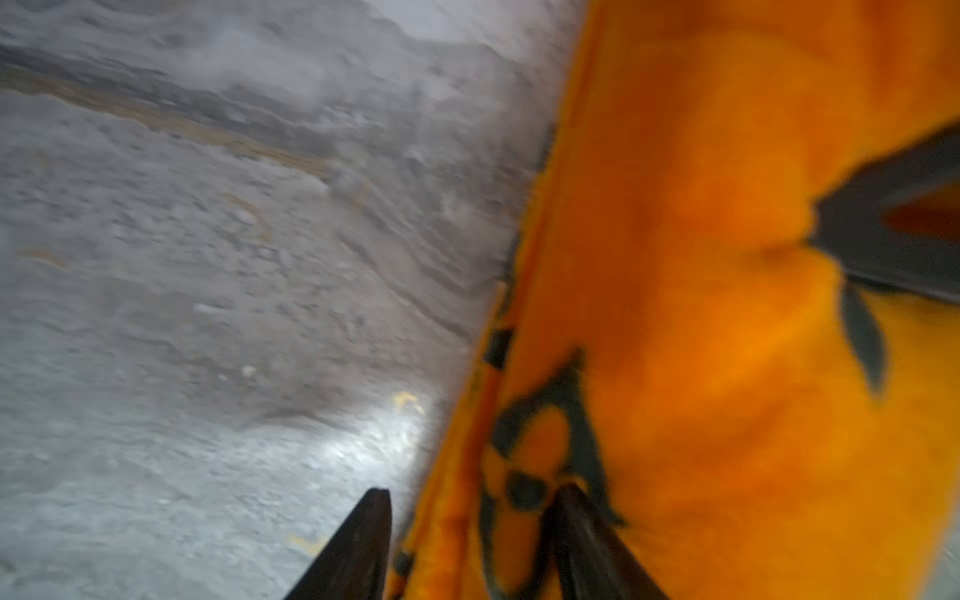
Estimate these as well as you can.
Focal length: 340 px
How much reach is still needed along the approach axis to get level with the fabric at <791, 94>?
1.9 cm.
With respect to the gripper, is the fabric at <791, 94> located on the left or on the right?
Right.
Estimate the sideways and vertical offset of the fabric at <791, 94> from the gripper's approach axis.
6.7 cm to the right / 9.2 cm up.
